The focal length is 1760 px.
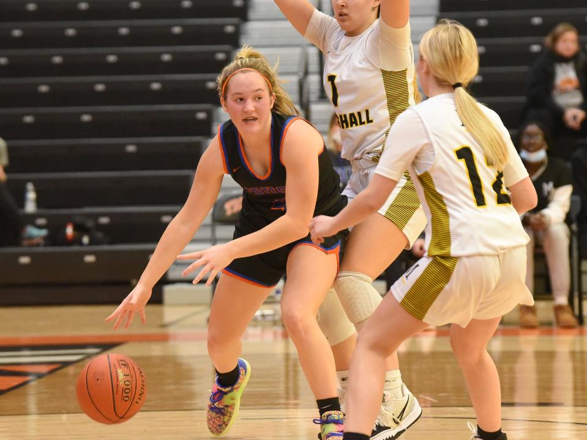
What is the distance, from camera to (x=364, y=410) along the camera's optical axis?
5066mm

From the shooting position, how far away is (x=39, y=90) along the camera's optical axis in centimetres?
2158

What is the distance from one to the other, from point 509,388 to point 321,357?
2682mm

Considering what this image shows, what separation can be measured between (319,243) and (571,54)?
38.3ft

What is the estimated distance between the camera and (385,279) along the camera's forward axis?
1476 centimetres

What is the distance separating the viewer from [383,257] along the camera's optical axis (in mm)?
6410

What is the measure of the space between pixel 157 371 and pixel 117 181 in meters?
9.78

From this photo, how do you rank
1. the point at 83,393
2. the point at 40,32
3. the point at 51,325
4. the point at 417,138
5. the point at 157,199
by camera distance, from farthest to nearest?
the point at 40,32
the point at 157,199
the point at 51,325
the point at 83,393
the point at 417,138

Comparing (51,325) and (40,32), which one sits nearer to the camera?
(51,325)

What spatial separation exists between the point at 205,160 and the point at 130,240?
40.4 feet

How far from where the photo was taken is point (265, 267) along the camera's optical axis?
21.3 feet

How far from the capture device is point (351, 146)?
6.71m

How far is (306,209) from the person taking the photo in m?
6.00

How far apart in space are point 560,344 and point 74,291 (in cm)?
720

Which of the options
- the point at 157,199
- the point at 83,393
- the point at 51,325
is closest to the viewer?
the point at 83,393

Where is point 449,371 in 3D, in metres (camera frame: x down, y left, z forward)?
(0.82, -0.85, 9.55)

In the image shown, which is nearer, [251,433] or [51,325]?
[251,433]

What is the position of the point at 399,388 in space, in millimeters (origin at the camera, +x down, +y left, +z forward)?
(602, -379, 6289)

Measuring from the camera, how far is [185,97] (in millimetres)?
21391

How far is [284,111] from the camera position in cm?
661

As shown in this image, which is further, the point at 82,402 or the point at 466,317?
the point at 82,402

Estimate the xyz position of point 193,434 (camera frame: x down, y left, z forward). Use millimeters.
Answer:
(843, 392, 6899)

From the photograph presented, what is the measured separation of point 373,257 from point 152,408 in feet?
6.23
